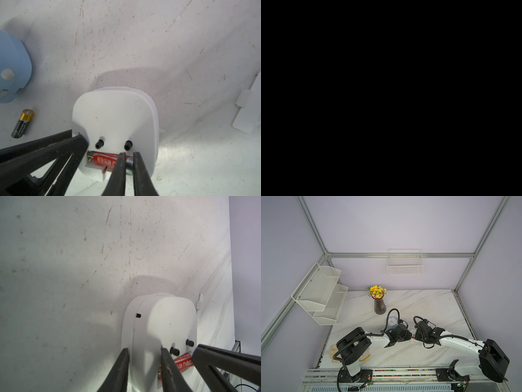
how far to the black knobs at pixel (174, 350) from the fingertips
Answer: 3.0 cm.
